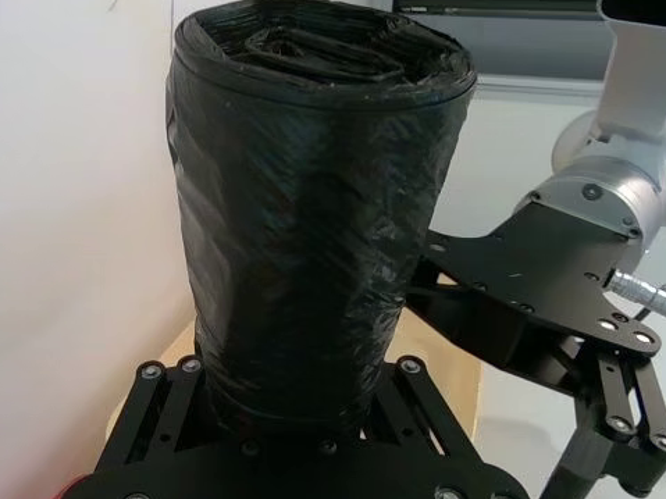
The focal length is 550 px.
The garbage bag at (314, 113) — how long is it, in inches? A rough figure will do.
4 inches
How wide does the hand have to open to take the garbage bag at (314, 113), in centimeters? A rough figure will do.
4 centimeters
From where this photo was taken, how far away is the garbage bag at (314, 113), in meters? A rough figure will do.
0.07 meters
